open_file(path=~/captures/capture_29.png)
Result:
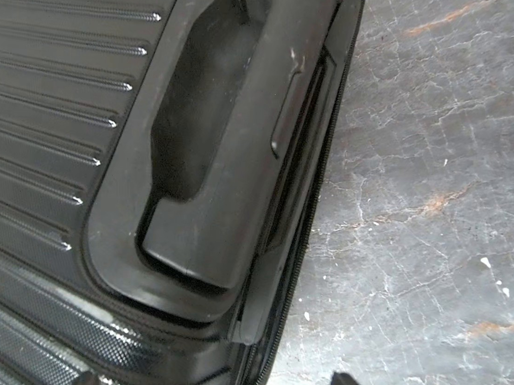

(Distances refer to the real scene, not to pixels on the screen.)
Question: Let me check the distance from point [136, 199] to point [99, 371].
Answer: 66 mm.

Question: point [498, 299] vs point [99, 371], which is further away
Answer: Point [498, 299].

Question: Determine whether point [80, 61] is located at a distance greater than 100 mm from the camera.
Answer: Yes.

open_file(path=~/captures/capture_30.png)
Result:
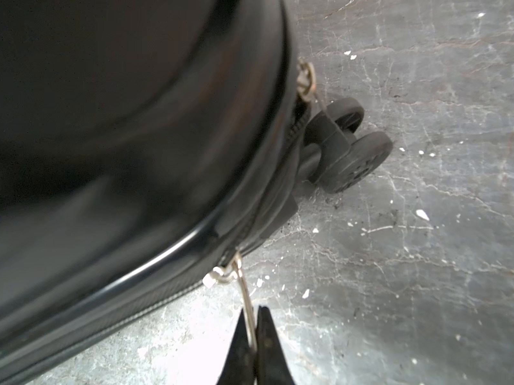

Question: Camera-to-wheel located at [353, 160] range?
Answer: 126 mm.

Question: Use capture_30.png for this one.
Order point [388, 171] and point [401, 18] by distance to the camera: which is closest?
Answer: Point [388, 171].

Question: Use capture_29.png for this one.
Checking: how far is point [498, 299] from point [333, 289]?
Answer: 127 mm.

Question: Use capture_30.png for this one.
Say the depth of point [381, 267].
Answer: 156 mm.

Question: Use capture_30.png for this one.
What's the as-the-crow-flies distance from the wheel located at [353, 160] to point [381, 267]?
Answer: 82 mm.

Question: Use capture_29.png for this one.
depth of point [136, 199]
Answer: 124 mm.

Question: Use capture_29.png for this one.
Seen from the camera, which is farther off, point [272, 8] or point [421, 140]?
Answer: Point [421, 140].

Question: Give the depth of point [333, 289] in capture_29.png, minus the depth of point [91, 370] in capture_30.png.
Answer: 117 mm.

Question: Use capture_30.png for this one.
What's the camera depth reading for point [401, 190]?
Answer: 165 mm.

